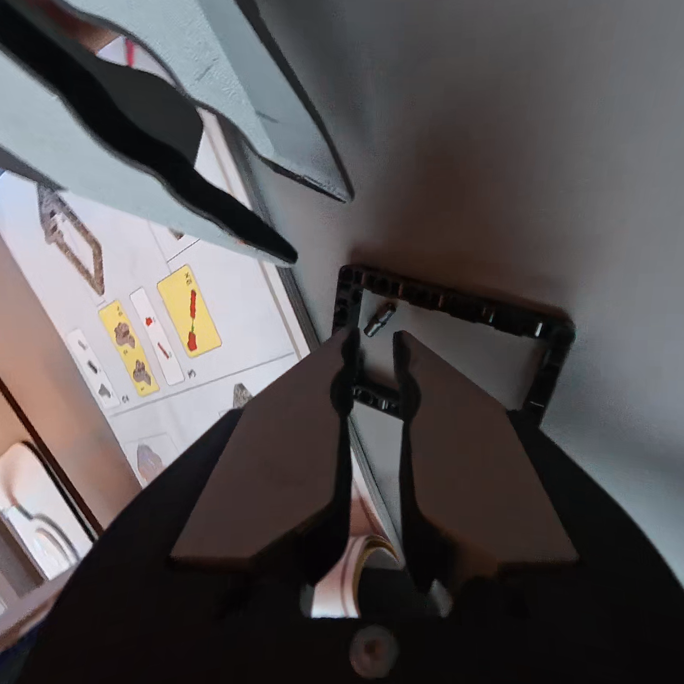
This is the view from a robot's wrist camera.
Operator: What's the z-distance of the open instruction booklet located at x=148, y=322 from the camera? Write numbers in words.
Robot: Twenty-four centimetres.
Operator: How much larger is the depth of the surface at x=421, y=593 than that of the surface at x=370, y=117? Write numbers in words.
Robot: Five centimetres.
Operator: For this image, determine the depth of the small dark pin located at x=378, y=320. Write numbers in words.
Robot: Sixteen centimetres.
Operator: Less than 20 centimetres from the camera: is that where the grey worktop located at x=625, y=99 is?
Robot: Yes.
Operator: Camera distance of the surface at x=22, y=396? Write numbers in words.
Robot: Thirty-seven centimetres.
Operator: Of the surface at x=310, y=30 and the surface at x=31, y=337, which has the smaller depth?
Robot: The surface at x=310, y=30.
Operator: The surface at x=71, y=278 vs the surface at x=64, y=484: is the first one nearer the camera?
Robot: Yes.
